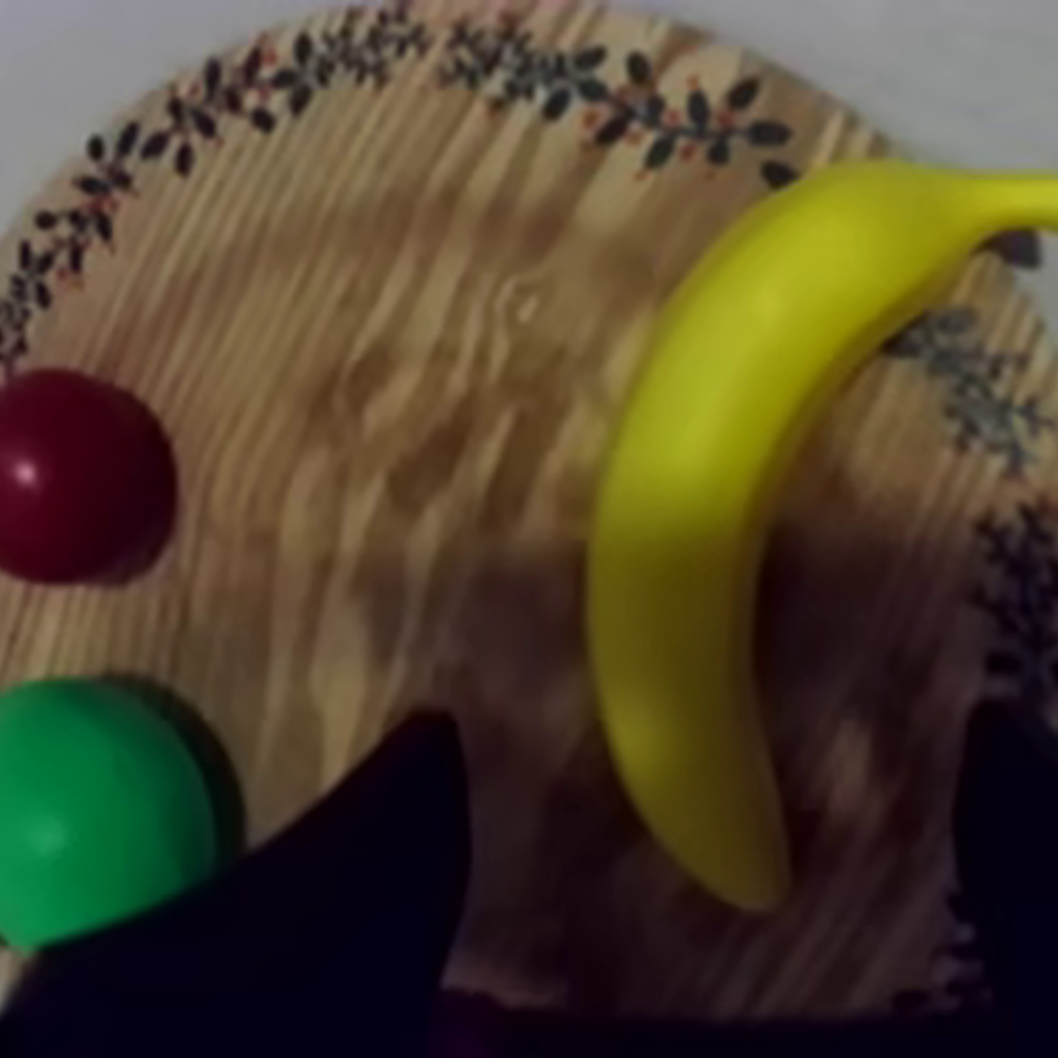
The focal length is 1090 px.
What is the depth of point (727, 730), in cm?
20.6
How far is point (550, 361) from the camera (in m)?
0.242
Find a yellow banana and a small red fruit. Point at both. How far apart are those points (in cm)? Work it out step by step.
Yellow banana: pixel (738, 479), depth: about 20.1 cm
Small red fruit: pixel (63, 474), depth: about 21.3 cm
Difference in the image plane: about 14.9 cm
Depth difference = 21.3 - 20.1 = 1.2 cm
Total distance = sqrt(difference in the image plane^2 + depth difference^2) = sqrt(14.9^2 + 1.2^2) = 14.9 cm
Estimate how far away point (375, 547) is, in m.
0.247
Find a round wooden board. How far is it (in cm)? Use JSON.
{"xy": [403, 423], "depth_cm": 24.7}
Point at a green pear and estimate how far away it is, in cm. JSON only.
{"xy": [77, 808], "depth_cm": 19.7}
